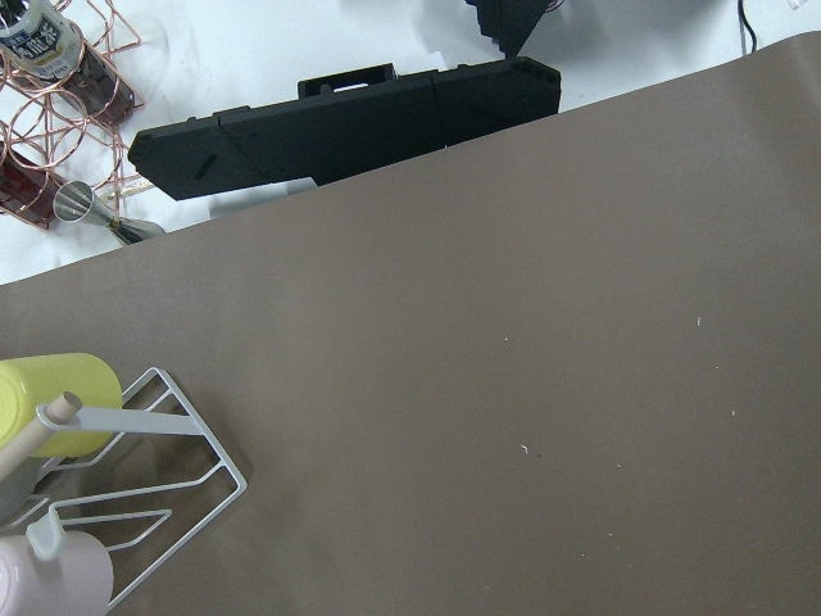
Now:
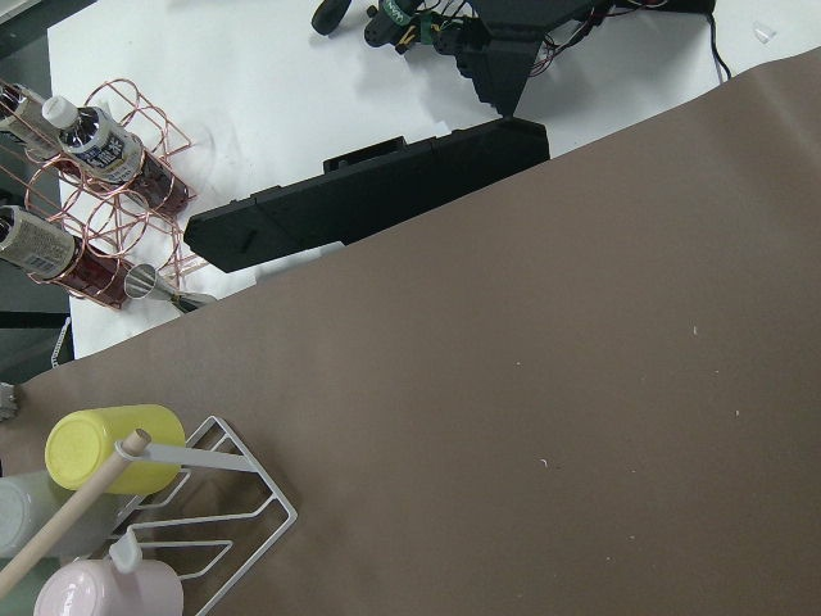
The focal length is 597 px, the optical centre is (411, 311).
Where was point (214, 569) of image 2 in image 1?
[149, 538]
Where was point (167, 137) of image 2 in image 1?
[112, 31]
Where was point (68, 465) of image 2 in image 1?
out of view
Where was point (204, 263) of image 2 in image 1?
[150, 186]
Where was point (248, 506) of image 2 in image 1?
[191, 470]
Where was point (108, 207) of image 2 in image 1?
[37, 107]
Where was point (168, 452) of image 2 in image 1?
[101, 416]
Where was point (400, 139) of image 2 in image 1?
[389, 67]
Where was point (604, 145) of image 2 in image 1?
[623, 103]
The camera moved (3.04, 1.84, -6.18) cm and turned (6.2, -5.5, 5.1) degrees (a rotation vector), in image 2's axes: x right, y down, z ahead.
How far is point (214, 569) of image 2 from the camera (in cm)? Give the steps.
In image 1: (149, 538)
Lens distortion: small
Corrected for the turn = (149, 538) rotated by (-6.2, 5.5, -5.1) degrees = (228, 626)
Parallax in y = 626 - 569 = 57 px
Pixels from centre = 626 - 311 = 315 px
Depth = (focal length * move down - pixels from centre * move ahead) / parallax = (597 * 1.84 - 315 * (-6.18)) / 57 = (1098.48 - (-1946.7)) / 57 = 3045.18 / 57 = 53.4 cm
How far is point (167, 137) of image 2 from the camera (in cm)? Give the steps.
In image 1: (112, 31)
Lens distortion: small
Corrected for the turn = (112, 31) rotated by (-6.2, 5.5, -5.1) degrees = (172, 139)
Parallax in x = 172 - 167 = 5 px, too small to triangulate
Depth ≈ 85.5 cm
